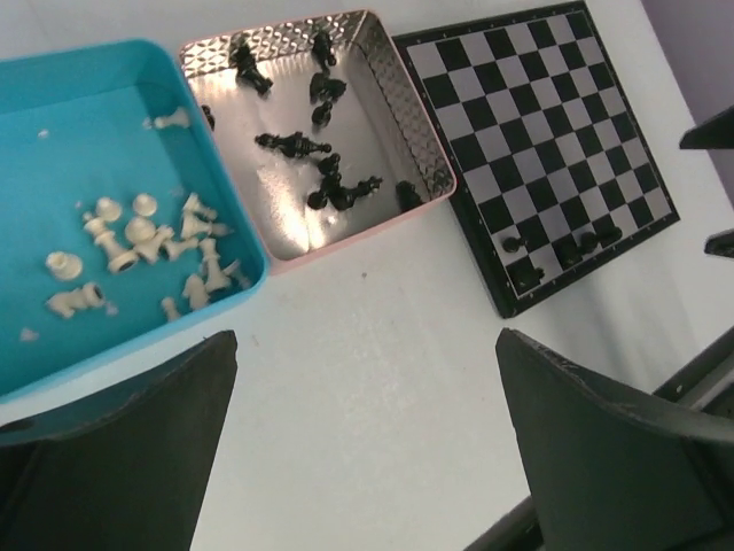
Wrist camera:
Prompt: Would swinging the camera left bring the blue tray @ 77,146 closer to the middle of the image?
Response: yes

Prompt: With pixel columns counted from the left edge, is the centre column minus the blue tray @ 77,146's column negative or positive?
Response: positive

